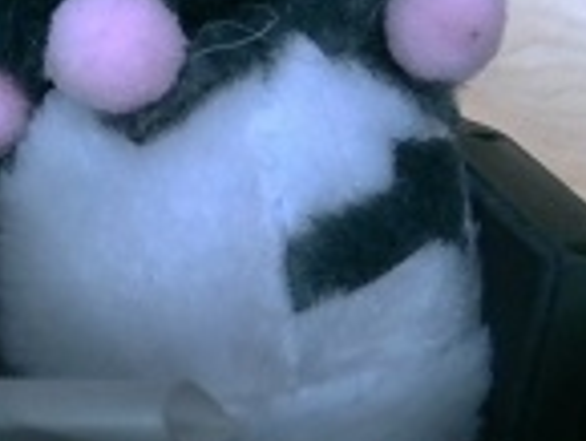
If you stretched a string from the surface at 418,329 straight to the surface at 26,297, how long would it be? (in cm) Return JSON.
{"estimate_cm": 3.5}
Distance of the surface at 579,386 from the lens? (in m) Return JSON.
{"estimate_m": 0.082}
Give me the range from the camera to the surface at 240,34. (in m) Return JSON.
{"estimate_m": 0.074}
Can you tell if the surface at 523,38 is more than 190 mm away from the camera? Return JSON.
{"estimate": true}
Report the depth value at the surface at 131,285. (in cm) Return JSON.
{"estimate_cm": 7.6}
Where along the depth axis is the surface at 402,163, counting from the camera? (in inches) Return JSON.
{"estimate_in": 3.1}
